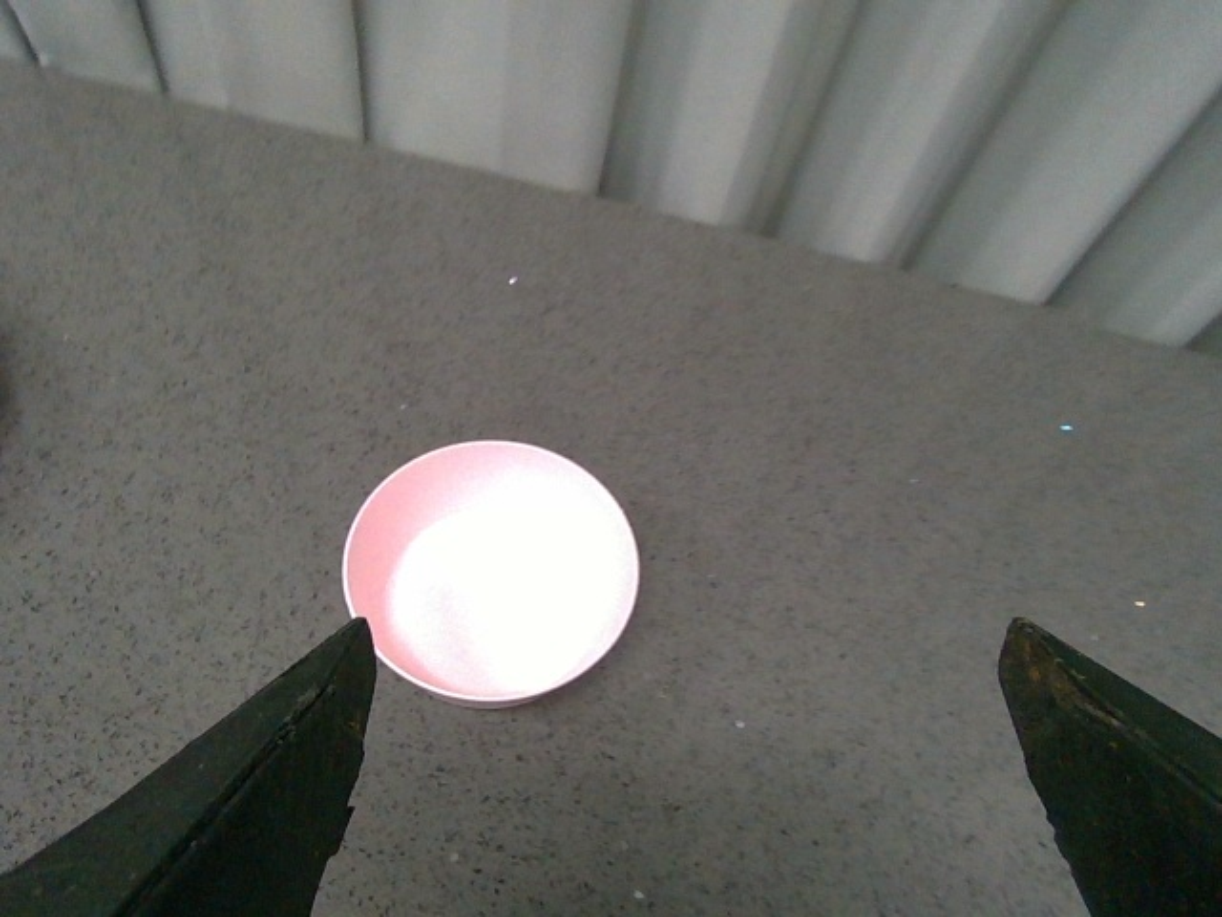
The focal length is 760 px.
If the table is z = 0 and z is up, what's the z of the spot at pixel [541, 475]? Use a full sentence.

The spot at pixel [541, 475] is 3.5 cm above the table.

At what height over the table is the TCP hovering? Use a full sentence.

The fingertips are 23.6 cm off the table.

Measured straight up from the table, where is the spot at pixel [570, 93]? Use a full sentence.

Measured up from the table, the spot at pixel [570, 93] is at 6.3 cm.

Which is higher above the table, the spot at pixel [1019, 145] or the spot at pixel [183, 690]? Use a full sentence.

The one that's higher is the spot at pixel [1019, 145].

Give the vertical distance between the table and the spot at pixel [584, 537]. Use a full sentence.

Relative to the table, the height of the spot at pixel [584, 537] is 2.2 cm.

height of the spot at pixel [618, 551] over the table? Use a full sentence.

The spot at pixel [618, 551] is 3.6 cm above the table.

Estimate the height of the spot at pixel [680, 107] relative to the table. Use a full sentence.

The spot at pixel [680, 107] is 6.3 cm above the table.

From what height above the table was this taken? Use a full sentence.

The lens's height over the table is 32.8 cm.

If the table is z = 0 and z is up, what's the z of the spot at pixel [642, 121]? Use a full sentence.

Relative to the table, the height of the spot at pixel [642, 121] is 4.0 cm.

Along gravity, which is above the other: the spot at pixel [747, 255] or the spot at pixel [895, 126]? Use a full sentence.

The one that's higher is the spot at pixel [895, 126].

